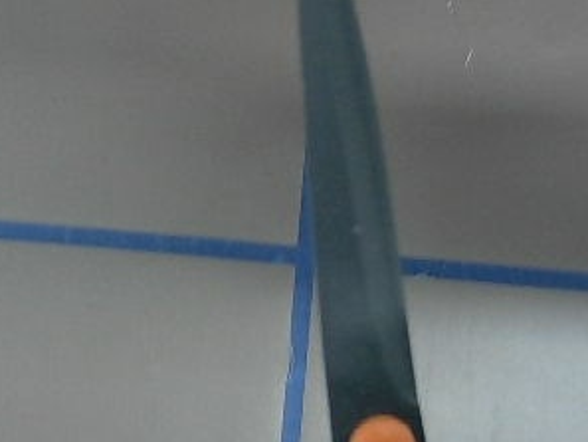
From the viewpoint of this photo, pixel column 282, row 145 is 18.2 inches away.
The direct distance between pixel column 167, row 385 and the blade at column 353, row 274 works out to 13.6 inches.
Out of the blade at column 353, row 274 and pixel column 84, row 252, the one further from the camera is pixel column 84, row 252.
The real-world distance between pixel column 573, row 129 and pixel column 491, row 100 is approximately 1.7 inches.
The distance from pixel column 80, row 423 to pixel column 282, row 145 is 7.0 inches.
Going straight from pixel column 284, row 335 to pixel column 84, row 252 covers 4.4 inches.
